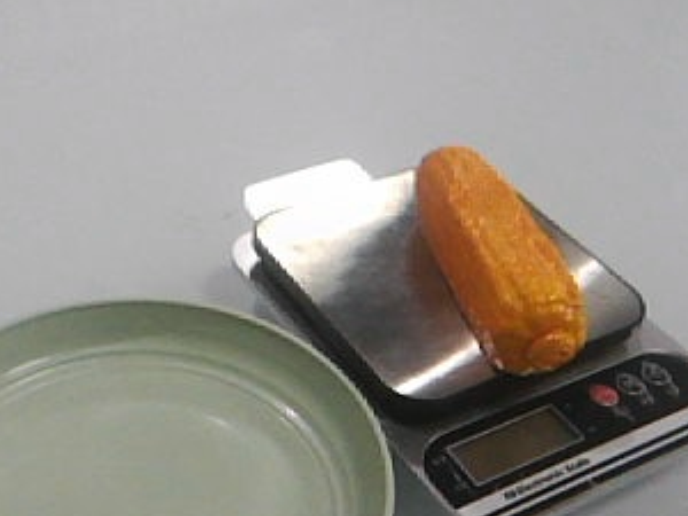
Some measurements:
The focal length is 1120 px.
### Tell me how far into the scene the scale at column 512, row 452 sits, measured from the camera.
The scale at column 512, row 452 sits about 44.1 centimetres away.

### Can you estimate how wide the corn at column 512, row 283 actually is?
It measures about 4.2 centimetres.

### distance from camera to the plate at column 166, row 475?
44.6 centimetres or so.

